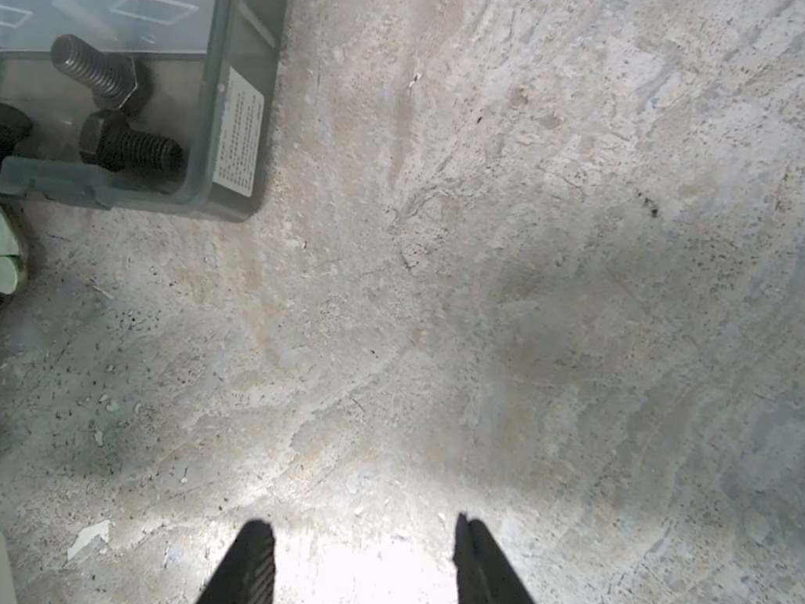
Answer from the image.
Question: In photo terms, if a rope tied to the black screw @ (5, 124) is pulled leftwards, does the black screw @ (5, 124) move away from the centre or toward the centre?
Answer: away from the centre

Question: If this image were spun half a turn, would the gripper appear left of the black screw @ (5, 124)?
Answer: yes

